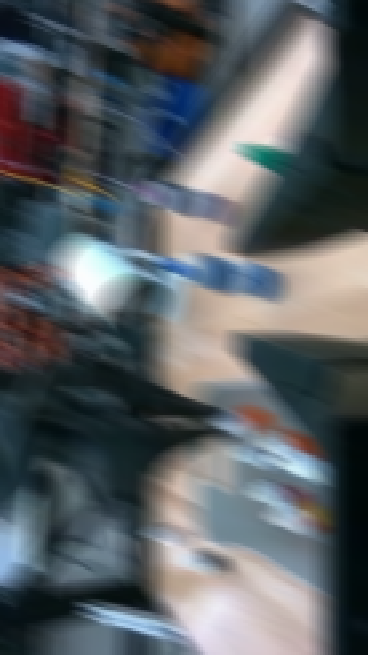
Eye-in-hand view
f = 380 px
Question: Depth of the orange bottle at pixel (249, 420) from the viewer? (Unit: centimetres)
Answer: around 34.4 cm

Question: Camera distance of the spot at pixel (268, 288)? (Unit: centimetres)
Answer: around 38.3 cm

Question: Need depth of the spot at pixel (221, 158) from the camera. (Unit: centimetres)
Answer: around 50.2 cm

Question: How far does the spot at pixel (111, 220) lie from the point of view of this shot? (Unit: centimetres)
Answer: around 352.6 cm

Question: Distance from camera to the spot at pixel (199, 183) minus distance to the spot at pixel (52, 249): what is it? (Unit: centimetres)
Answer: around -145.9 cm

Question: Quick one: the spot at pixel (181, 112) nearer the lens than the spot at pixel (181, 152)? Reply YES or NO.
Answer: NO

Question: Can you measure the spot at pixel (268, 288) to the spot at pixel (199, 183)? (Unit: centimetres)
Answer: around 25.1 cm

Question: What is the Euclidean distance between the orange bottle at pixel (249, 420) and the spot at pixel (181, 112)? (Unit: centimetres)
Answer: around 240.3 cm

